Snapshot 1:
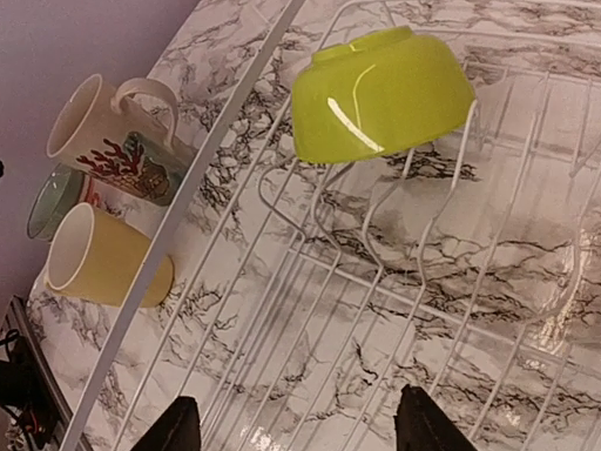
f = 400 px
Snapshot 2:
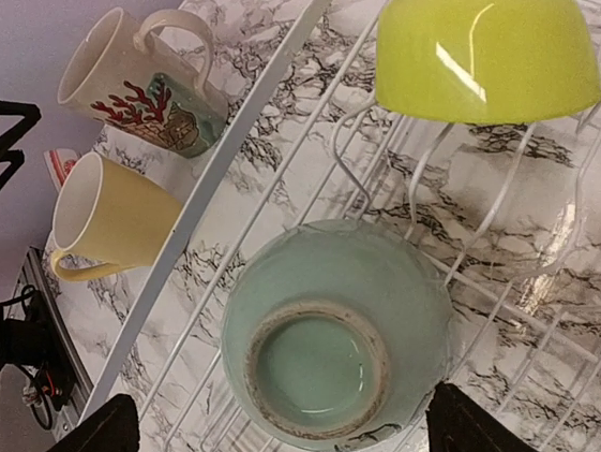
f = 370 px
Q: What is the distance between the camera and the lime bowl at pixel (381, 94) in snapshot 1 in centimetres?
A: The depth at the lime bowl at pixel (381, 94) in snapshot 1 is 18.0 cm.
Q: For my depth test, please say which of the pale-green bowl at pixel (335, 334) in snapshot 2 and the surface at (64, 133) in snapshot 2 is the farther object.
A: As for the pale-green bowl at pixel (335, 334) in snapshot 2 and the surface at (64, 133) in snapshot 2, the farther away is the surface at (64, 133) in snapshot 2.
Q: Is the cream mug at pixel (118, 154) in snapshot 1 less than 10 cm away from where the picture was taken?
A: No.
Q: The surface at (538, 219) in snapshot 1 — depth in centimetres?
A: Looking through the camera, the surface at (538, 219) in snapshot 1 is about 21.8 cm away.
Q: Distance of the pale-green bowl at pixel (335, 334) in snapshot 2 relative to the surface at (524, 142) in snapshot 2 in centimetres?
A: Between the surface at (524, 142) in snapshot 2 and the pale-green bowl at pixel (335, 334) in snapshot 2, the distance is 16.7 cm.
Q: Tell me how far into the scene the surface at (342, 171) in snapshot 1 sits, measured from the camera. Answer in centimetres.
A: Seen from the camera, the surface at (342, 171) in snapshot 1 lies at a depth of 31.0 cm.
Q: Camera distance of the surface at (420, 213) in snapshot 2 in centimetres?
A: The surface at (420, 213) in snapshot 2 lies at roughly 21.7 cm from the camera.
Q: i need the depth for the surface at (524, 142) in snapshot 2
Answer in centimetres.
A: The range from the camera to the surface at (524, 142) in snapshot 2 is 19.3 cm.
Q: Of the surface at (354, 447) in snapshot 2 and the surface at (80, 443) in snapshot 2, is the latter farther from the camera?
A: No.
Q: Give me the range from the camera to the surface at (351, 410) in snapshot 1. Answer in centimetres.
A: The surface at (351, 410) in snapshot 1 is at a depth of 23.7 cm.
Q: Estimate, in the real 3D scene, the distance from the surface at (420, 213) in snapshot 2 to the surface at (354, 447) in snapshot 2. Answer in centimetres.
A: Measured point to point, the surface at (420, 213) in snapshot 2 and the surface at (354, 447) in snapshot 2 are 13.8 cm apart.
